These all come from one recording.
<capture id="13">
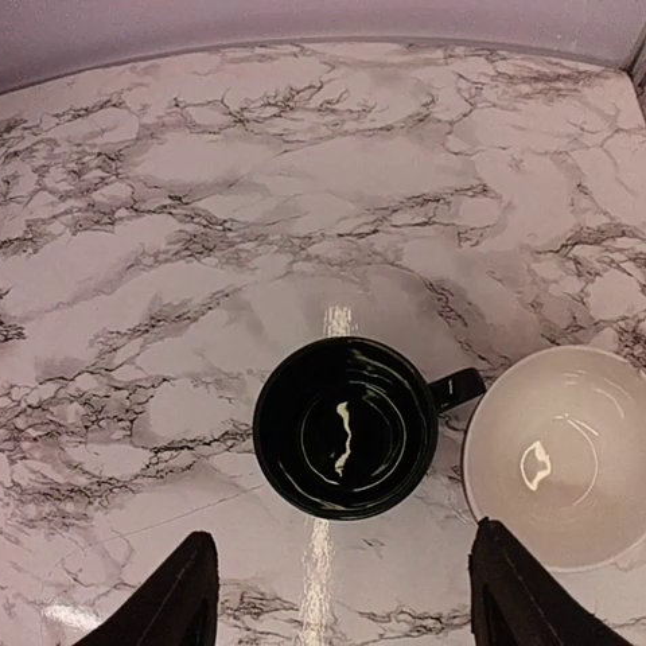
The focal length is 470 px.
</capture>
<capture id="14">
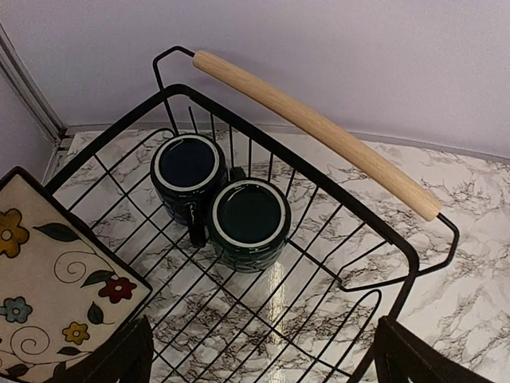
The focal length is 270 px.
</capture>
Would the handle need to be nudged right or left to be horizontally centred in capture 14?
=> Left
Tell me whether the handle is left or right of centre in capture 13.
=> Right
